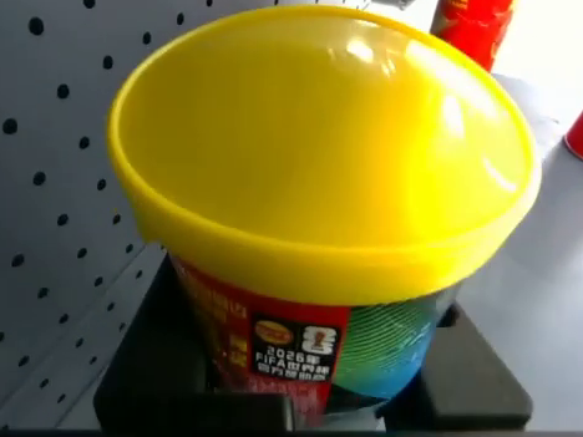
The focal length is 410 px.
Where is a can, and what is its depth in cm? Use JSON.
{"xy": [473, 9], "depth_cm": 32.8}
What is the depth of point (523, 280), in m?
0.28
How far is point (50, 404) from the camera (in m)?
0.23
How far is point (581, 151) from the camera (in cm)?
36.5
